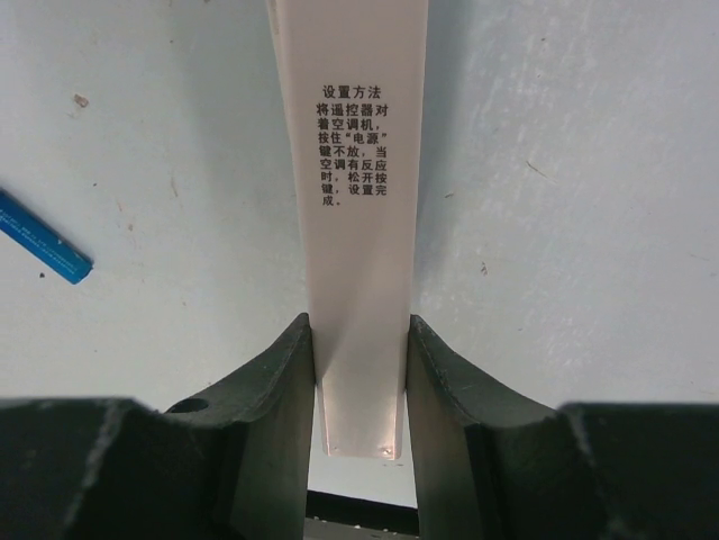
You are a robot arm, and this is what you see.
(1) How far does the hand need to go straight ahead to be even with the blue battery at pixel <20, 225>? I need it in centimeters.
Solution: 3.6
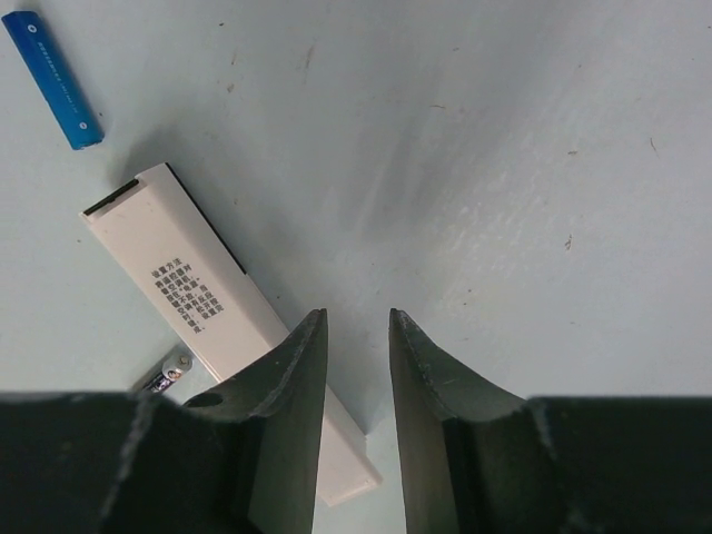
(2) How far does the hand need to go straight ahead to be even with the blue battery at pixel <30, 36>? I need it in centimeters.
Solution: 6.7
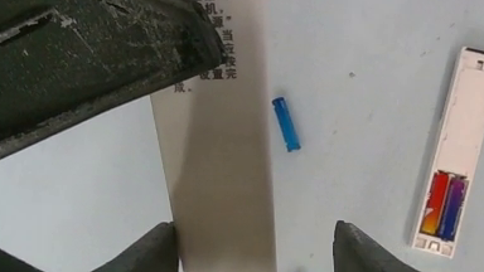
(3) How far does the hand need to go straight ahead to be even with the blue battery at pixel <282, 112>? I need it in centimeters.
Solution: 20.1
